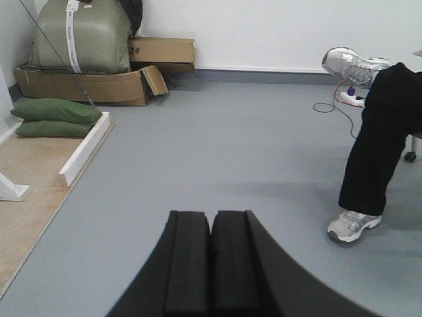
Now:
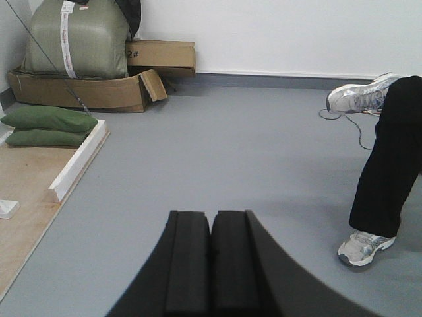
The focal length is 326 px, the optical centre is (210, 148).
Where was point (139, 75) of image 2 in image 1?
[141, 70]
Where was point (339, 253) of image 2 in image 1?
[328, 230]
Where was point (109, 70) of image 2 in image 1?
[112, 65]
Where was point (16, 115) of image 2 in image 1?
[25, 107]
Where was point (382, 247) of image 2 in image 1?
[369, 226]
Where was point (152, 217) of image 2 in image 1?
[155, 200]
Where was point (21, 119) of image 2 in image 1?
[30, 110]
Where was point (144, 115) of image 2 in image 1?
[146, 109]
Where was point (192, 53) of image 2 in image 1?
[192, 50]
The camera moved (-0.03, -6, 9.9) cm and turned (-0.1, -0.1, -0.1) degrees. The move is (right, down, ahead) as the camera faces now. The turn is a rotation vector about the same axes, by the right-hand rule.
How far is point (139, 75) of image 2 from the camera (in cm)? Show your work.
Same point in image 1: (141, 70)
Lens distortion: small
Without the rotation = (141, 70) rotated by (0.1, 0.1, 0.1) degrees = (142, 69)
Parallax in y = 69 − 75 = -6 px, too small to triangulate
Estimated depth ≈ 218.0 cm
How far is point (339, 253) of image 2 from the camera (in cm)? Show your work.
Same point in image 1: (328, 230)
Lens distortion: small
Without the rotation = (328, 230) rotated by (0.1, 0.1, 0.1) degrees = (328, 230)
Parallax in y = 230 − 253 = -23 px
Pixels from centre = 230 − 148 = 82 px
Depth = (focal length × move down − pixels from centre × move ahead) / parallax = (326 × (-6) − 82 × 9.9) / (-23) = (-1956 − 811.8) / (-23) = -2767.8 / (-23) = 120.3 cm
